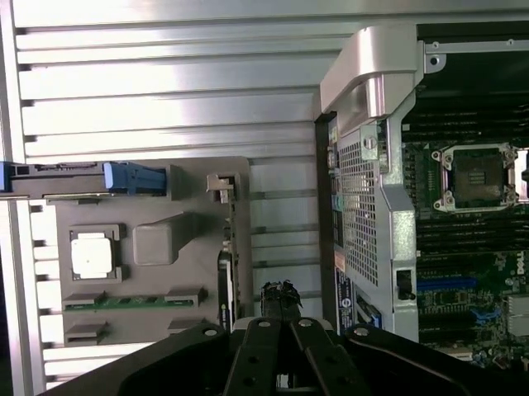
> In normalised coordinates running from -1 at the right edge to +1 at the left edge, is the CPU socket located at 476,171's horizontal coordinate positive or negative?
negative
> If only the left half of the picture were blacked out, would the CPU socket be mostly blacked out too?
no
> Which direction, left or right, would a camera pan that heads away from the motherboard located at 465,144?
left
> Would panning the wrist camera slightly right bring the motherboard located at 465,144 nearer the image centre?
yes
